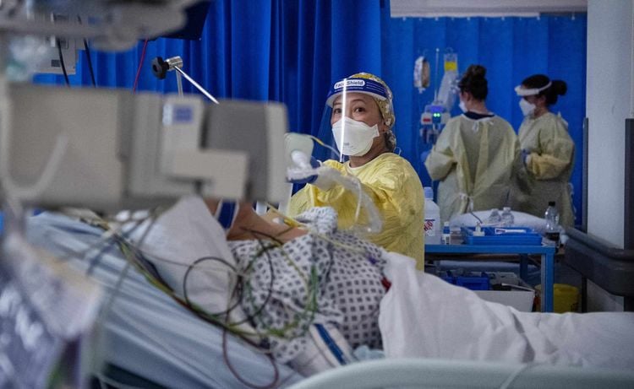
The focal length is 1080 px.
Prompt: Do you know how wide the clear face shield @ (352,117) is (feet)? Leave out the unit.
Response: 0.7

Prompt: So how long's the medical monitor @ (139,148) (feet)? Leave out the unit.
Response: 1.5

